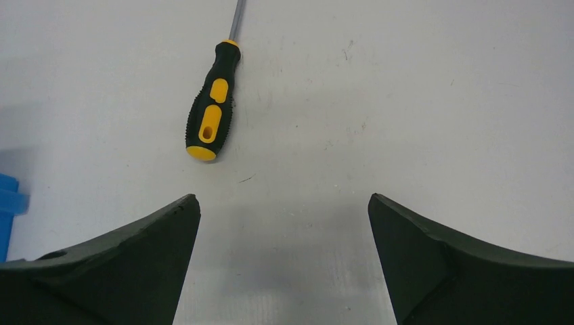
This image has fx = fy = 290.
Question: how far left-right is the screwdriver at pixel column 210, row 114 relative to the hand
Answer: left by 5.3 centimetres

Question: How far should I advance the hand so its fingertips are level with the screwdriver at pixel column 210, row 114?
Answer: roughly 7.6 centimetres

